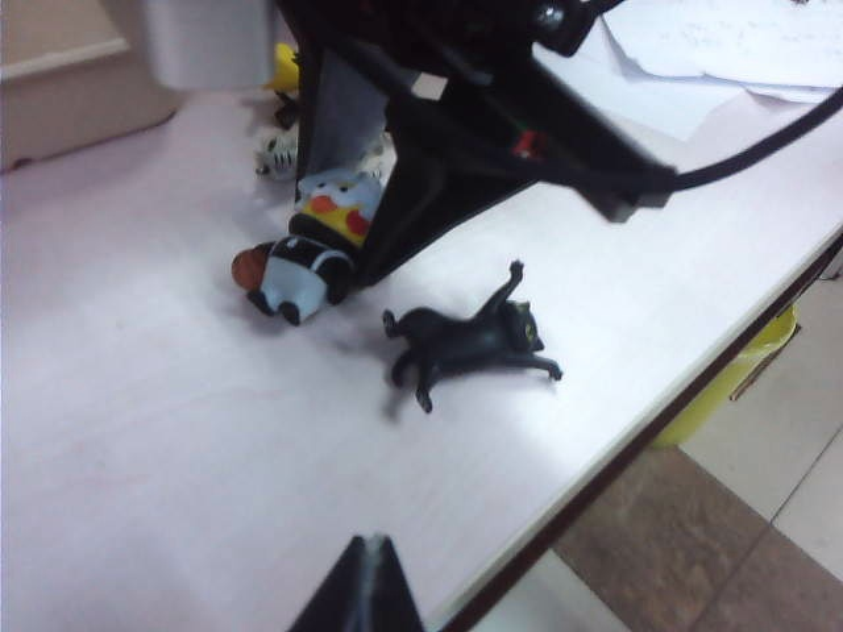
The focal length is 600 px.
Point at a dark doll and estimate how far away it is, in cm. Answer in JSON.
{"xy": [502, 336], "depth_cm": 19.8}
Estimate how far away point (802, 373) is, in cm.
114.9
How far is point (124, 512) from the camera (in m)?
0.167
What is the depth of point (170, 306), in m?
0.215
